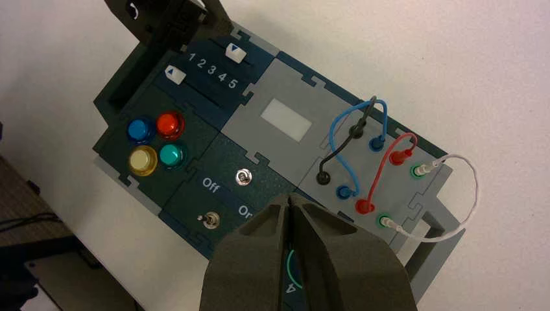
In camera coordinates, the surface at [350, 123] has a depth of 0.274m.
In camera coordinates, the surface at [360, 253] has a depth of 0.076m.
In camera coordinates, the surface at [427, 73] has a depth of 0.361m.
